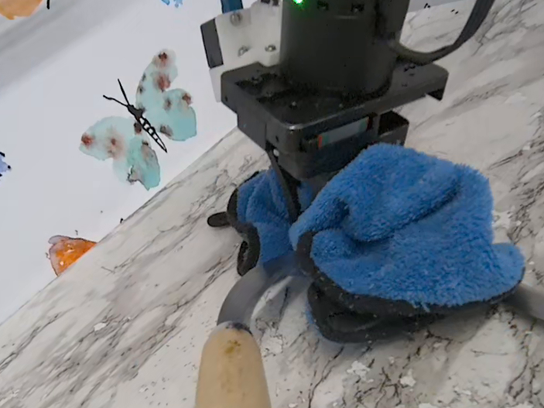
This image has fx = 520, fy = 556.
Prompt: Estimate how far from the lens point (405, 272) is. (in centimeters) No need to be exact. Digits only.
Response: 23

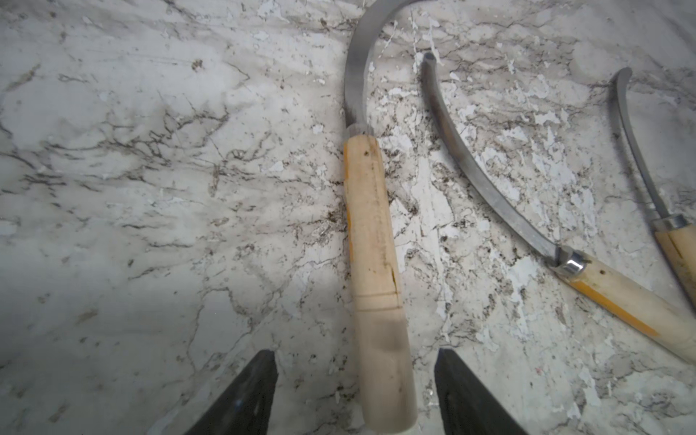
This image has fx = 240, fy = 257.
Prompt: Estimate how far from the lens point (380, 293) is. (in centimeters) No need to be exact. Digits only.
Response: 11

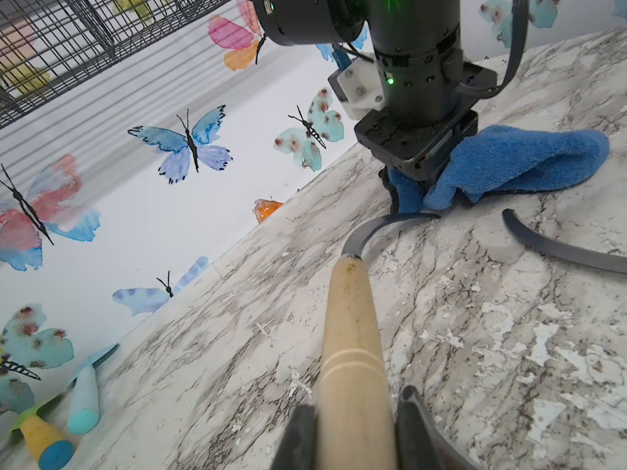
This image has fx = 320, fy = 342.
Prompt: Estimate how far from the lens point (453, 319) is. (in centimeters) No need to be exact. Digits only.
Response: 21

